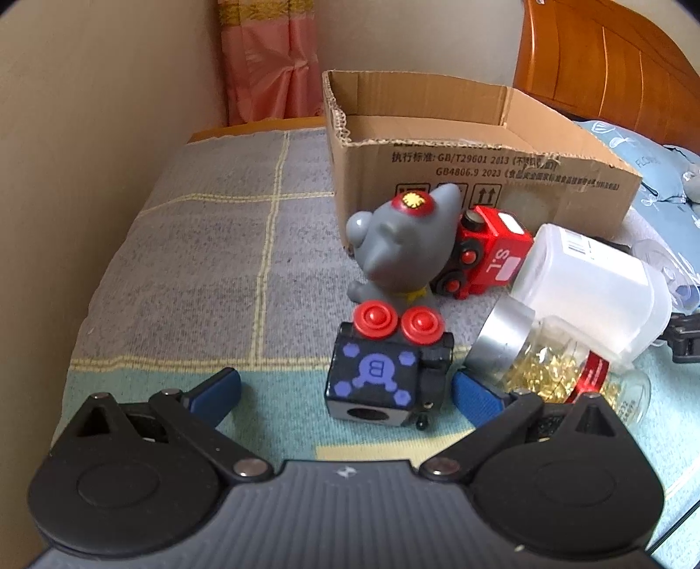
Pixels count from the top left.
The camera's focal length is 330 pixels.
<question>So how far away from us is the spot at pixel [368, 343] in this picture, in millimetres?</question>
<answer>133</answer>
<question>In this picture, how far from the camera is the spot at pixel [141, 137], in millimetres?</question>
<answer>334</answer>
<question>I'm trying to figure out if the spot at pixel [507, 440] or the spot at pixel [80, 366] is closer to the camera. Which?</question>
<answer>spot at pixel [507, 440]</answer>
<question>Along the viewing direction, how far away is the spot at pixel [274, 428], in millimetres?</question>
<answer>134</answer>
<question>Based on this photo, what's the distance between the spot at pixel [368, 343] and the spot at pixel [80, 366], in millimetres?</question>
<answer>169</answer>
